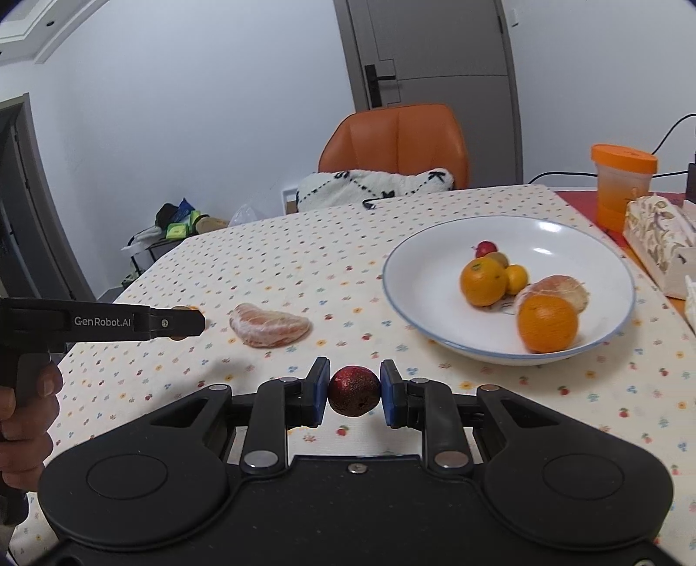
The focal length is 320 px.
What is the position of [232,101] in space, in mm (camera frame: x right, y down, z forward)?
(-691, -1034, 1502)

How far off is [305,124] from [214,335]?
1.576 meters

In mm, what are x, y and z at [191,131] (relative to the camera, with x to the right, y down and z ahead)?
(-985, -925, 1589)

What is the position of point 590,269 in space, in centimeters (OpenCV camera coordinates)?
(20.4, -1.6, 23.1)

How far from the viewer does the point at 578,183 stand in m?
1.023

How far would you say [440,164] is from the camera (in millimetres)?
833

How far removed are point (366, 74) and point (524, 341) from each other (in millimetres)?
1648

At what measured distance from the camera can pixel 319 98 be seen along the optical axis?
149.2cm

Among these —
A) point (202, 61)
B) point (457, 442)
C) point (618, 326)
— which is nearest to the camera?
point (457, 442)

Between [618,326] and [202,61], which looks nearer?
[618,326]

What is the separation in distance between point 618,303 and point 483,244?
141 mm

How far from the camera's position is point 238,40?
130.8 centimetres

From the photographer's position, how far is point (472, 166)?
1.614m

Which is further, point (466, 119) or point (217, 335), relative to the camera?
point (466, 119)

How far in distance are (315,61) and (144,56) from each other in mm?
1145

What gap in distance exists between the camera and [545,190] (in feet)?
1.535

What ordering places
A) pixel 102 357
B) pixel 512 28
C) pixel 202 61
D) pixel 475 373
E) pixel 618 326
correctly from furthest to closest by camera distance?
pixel 202 61, pixel 512 28, pixel 102 357, pixel 475 373, pixel 618 326

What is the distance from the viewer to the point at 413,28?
1.243m

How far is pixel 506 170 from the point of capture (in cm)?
160.2

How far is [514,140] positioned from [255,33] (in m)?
1.533

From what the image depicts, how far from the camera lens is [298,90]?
57.82 inches

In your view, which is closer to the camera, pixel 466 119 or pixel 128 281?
pixel 466 119

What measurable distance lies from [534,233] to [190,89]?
6.446 feet
